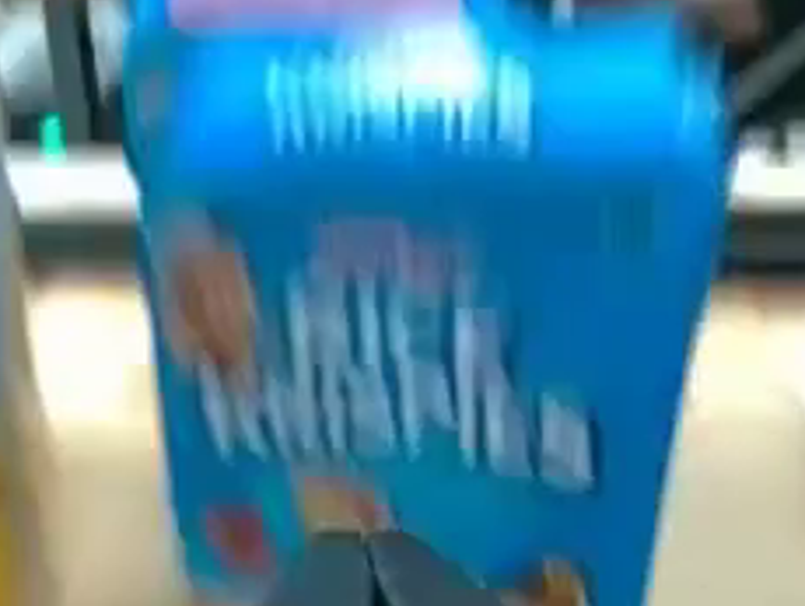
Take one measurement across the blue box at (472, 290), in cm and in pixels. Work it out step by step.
True size ≈ 7.4 cm
Edge pixels: (140, 222), (695, 336)
Apparent size = √((695 − 140)² + (336 − 222)²) = 567 px
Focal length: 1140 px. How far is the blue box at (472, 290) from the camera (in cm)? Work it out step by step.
Distance from the camera = focal length × true size ÷ apparent size = 1140 × 7.4 ÷ 567 = 14.9 cm
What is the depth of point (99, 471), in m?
0.291
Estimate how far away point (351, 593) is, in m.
0.089
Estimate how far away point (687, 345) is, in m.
0.144
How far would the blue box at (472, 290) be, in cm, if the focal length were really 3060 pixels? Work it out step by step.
Distance from the camera = focal length × true size ÷ apparent size = 3060 × 7.4 ÷ 567 = 39.9 cm
